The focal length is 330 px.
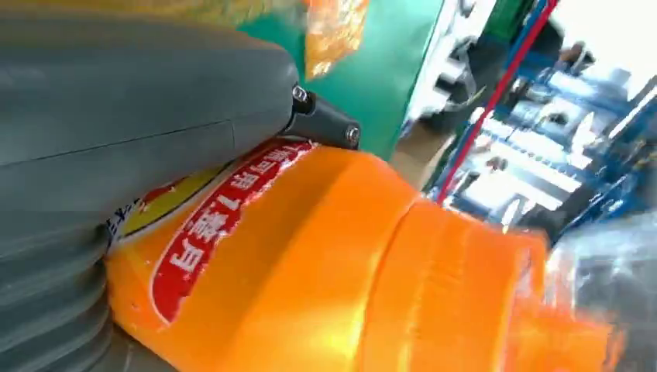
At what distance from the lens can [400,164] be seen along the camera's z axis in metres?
1.015

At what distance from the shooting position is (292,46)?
377mm

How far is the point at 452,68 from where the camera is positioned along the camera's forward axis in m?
0.847
